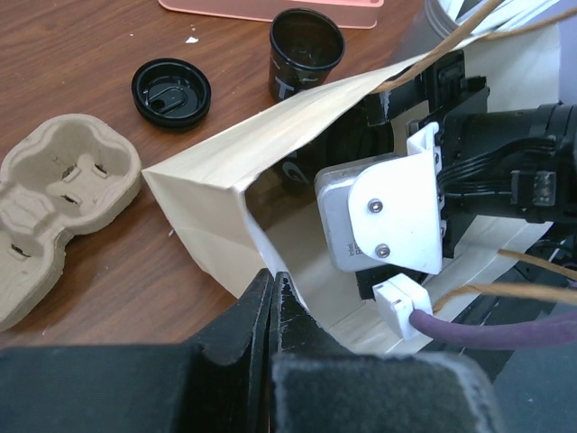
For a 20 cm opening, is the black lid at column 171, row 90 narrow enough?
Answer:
Yes
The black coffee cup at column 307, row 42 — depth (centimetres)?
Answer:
44.5 cm
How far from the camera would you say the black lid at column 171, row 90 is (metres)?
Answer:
0.428 m
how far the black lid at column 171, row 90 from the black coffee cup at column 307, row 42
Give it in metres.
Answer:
0.181 m
